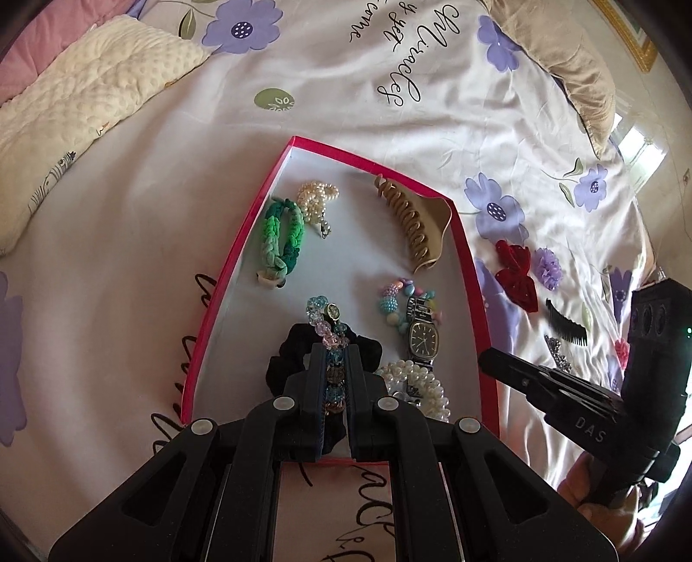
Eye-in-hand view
[request] Using depth, how far is the black scrunchie at (283, 363) from the silver watch at (421, 337)? A rough figure will do.
[reply] 11 centimeters
[request] Between pixel (130, 399) and the rhinestone clip at (558, 356), which is nearer the lens?
[reply] Pixel (130, 399)
[request] Find the depth of the silver watch at (421, 337). A rough figure will do.
[reply] 20 centimeters
[request] Is the red-rimmed shallow box at (259, 207) or the purple flower clip at (549, 266) the nearer one?
[reply] The red-rimmed shallow box
[request] depth check: the black scrunchie at (283, 363) vs the red velvet bow at (517, 272), which is farther
[reply] The red velvet bow
[request] How much more remote from the camera is pixel (463, 78) than pixel (351, 214)? A rough figure will do.
[reply] 7 centimeters
